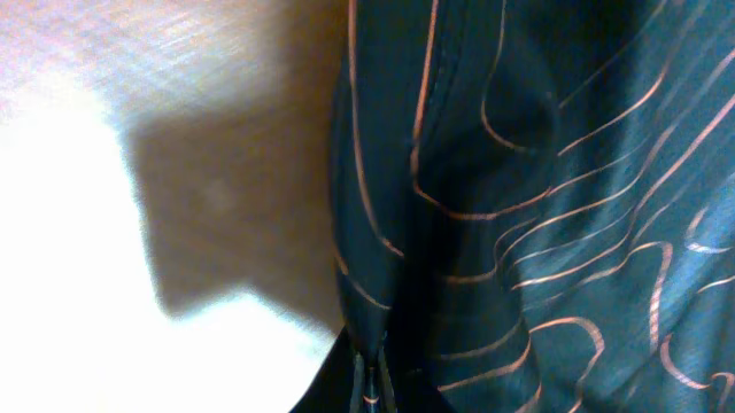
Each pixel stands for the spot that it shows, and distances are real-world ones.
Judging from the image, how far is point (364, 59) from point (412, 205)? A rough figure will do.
approx. 3 centimetres
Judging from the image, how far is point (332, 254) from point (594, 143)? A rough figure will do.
approx. 7 centimetres
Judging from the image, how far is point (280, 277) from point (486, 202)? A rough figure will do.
approx. 5 centimetres
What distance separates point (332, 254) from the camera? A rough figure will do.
approx. 9 centimetres
